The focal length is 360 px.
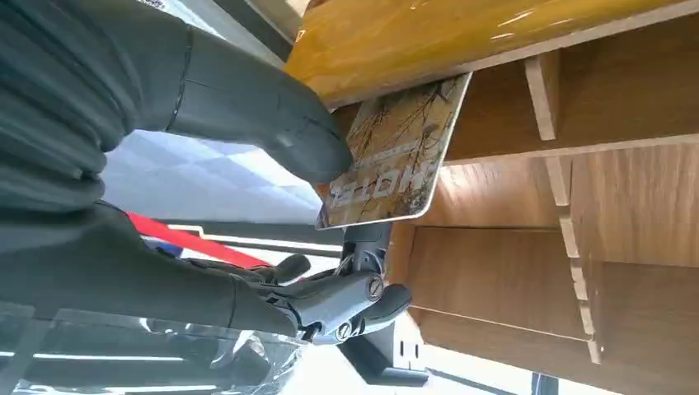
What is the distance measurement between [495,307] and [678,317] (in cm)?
8.1

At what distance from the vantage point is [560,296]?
0.183 metres

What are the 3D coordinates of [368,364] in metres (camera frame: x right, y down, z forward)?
(0.056, 0.517, 1.113)

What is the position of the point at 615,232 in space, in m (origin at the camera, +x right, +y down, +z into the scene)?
(0.134, 0.016, 0.179)

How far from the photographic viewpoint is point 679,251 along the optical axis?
17.1 cm

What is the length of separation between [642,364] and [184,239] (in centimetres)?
80.9

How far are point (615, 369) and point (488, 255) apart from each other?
0.264 ft

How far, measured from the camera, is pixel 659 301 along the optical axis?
6.90 inches

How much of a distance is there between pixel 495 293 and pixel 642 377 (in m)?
0.072

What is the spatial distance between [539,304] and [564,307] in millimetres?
12

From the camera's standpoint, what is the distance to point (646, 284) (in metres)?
0.181

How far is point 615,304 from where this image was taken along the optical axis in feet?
0.607

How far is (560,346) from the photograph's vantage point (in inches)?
7.60

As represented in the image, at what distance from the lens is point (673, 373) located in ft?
0.527

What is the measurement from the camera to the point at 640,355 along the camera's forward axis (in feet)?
0.557

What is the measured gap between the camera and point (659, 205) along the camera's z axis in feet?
0.519

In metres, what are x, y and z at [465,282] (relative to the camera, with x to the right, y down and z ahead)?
(0.071, 0.051, 0.219)
